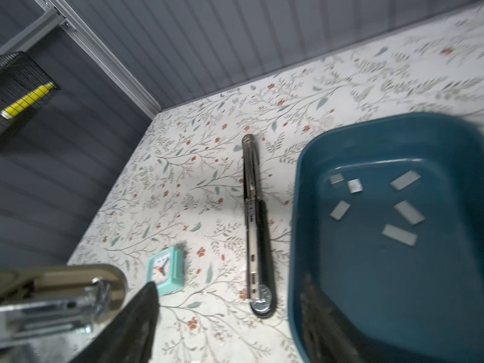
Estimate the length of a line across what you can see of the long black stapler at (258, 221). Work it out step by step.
Actual size ≈ 28.9 cm
Edge pixels: (256, 141), (262, 318)
Apparent size = √((262 - 256)² + (318 - 141)²) = 177 px
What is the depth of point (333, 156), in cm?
28.0
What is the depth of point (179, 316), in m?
0.311
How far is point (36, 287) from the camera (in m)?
0.089
